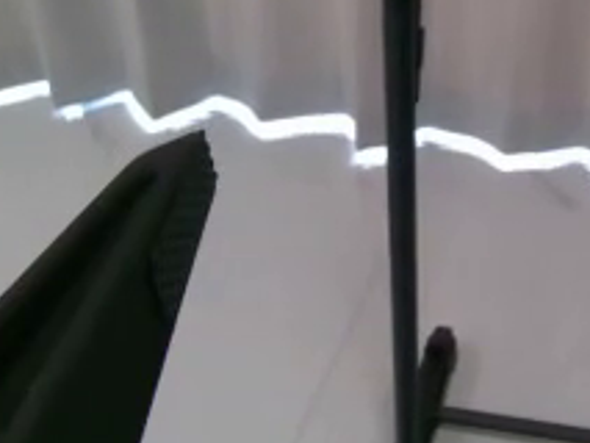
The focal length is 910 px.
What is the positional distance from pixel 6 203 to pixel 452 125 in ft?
2.310

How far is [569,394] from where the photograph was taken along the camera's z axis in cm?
104.4

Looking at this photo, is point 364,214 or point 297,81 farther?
point 297,81

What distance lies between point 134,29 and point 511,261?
2.502 ft

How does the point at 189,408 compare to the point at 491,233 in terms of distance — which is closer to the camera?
the point at 189,408

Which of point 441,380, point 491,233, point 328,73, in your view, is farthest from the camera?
point 328,73

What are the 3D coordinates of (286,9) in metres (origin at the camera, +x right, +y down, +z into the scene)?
(-0.007, -0.348, 1.492)

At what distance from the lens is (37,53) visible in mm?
1704

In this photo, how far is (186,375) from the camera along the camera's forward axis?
1134 millimetres

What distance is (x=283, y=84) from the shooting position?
1575 mm

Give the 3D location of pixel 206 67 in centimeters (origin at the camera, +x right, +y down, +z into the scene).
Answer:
(-14.6, -27.2, 163.3)

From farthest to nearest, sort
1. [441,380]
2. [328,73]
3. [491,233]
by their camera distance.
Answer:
[328,73], [491,233], [441,380]

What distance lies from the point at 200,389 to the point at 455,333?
0.320 metres

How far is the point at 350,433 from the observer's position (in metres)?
1.038

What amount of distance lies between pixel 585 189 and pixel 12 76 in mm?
1040

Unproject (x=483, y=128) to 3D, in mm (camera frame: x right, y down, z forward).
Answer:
(322, -157, 1492)

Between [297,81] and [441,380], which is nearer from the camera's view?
[441,380]

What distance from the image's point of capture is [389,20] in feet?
2.139

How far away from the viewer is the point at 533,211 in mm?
1341

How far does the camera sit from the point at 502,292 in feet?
3.957

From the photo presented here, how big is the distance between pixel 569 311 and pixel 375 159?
45.3 centimetres

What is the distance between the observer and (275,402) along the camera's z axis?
1.089 meters

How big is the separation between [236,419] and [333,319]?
0.645ft
